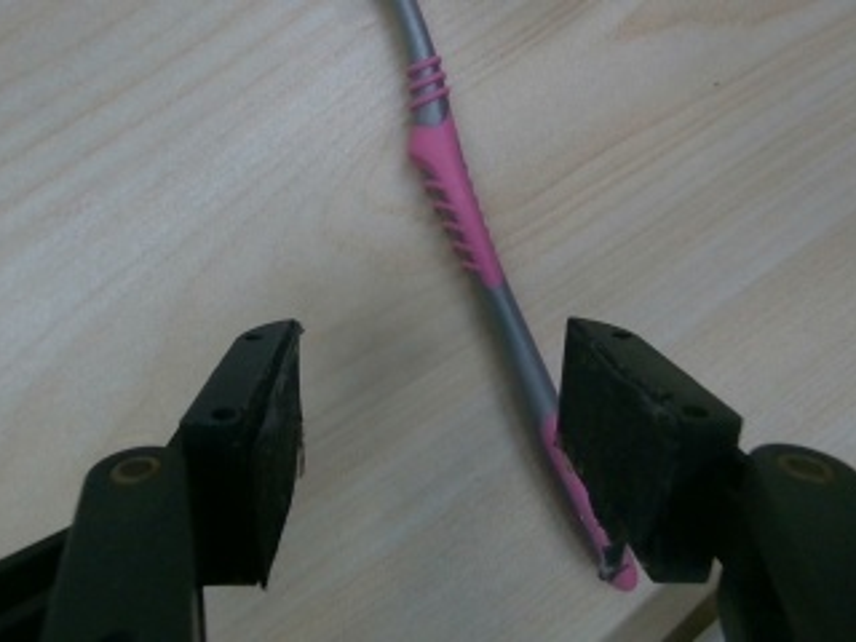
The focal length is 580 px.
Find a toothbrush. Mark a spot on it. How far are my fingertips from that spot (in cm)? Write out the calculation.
Where the fingertips would meet: pixel (434, 360), depth ≈ 11.4 cm
Toothbrush: pixel (434, 140), depth ≈ 12.5 cm
Forward = object depth − fingertip depth = 12.5 − 11.4 = 1.1 cm
Right of the fingertips ≈ 0.1 cm
Down from the fingertips ≈ -4.6 cm
Distance = √(forward² + right² + down²) = √(1.1² + 0.1² + (-4.6)²) = 4.7 cm
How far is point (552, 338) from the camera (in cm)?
14.2
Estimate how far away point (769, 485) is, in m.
0.063
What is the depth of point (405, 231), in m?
0.135
